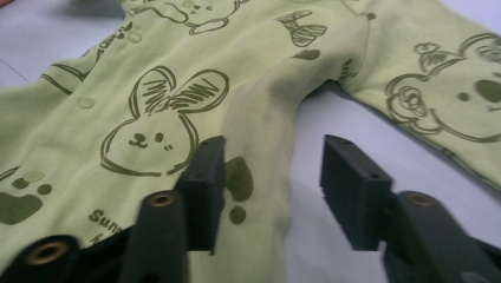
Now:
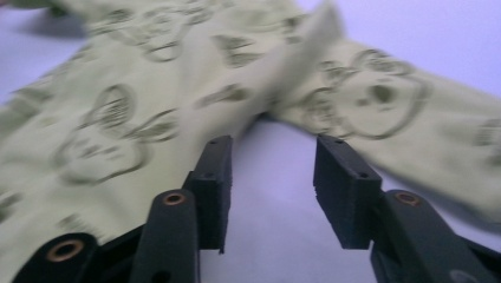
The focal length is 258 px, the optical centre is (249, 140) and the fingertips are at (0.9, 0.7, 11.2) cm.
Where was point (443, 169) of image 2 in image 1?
out of view
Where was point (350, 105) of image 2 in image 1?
[446, 98]
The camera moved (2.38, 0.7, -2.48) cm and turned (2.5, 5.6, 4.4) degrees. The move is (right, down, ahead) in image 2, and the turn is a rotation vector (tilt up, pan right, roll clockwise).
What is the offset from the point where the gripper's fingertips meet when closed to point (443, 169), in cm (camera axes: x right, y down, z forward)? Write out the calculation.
In image 1: out of view, so can't triangulate
Depth ≈ 14.0 cm
Right of the camera = (x − centre x) × depth ÷ focal length = (443 − 249) × 14.0 ÷ 258 = 10.5 cm
Down from the camera = (y − centre y) × depth ÷ focal length = (169 − 140) × 14.0 ÷ 258 = 1.6 cm
From the fingertips = (right, down, depth) − fingertips = (10.5, 1.6, 14.0) − (0.9, 0.7, 11.2) = (9.6, 0.9, 2.8) cm
If I closed now, would that point be between the fingertips? no
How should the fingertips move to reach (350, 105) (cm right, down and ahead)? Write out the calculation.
In image 1: (446, 98)
Lens distortion: small
Without the rotation = (446, 98) rotated by (-2.5, -5.6, -4.4) degrees = (405, 99)
Parallax in x = 405 − 350 = 55 px
Pixels from centre = 405 − 249 = 156 px
Depth = (focal length × move right − pixels from centre × move ahead) ÷ parallax = (258 × 2.38 − 156 × (-2.48)) ÷ 55 = (614.04 − (-386.88)) ÷ 55 = 1000.92 ÷ 55 = 18.2 cm
Right of the camera = (x − centre x) × depth ÷ focal length = (350 − 249) × 18.2 ÷ 258 = 7.1 cm
Down from the camera = (y − centre y) × depth ÷ focal length = (105 − 140) × 18.2 ÷ 258 = -2.5 cm
From the fingertips = (right, down, depth) − fingertips = (7.1, -2.5, 18.2) − (0.9, 0.7, 11.2) = (6.2, -3.2, 7.0) cm
If I closed now, would that point be between the fingertips? no
